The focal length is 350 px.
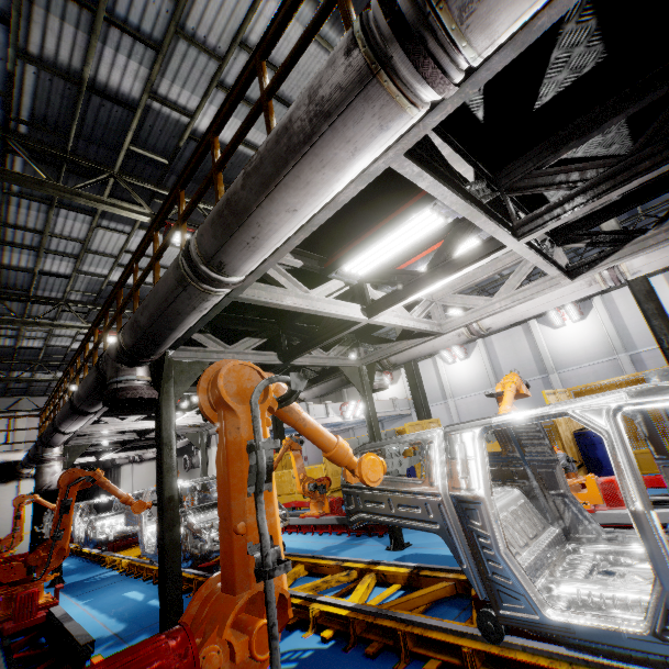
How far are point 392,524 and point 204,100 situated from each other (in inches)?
331

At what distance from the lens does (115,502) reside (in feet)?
50.5

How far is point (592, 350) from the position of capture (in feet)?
72.9

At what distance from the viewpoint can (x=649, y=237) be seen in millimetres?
4204

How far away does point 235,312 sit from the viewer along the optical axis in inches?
223

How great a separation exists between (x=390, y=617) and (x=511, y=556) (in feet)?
5.43

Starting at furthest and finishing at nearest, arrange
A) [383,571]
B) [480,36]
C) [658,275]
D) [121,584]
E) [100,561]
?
[658,275]
[100,561]
[121,584]
[383,571]
[480,36]

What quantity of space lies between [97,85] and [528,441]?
9402 mm

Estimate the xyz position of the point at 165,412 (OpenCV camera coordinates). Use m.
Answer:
(-2.12, 0.98, 4.45)

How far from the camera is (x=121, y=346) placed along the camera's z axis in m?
4.00

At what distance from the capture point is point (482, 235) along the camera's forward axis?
404cm

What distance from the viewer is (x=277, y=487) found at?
592 inches

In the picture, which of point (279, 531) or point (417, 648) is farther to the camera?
point (417, 648)

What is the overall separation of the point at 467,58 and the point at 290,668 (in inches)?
189

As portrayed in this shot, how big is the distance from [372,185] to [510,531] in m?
3.57

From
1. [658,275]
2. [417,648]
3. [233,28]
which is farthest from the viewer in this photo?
[658,275]

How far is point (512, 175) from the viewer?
3507mm

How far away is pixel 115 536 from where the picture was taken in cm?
1129

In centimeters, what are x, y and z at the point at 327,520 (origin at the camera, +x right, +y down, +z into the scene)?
(-15, 445, 846)

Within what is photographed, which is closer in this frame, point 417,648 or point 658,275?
point 417,648

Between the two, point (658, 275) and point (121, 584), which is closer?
point (121, 584)

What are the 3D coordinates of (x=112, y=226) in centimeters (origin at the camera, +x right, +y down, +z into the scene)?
(-649, -316, 1040)

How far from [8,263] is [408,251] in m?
13.1
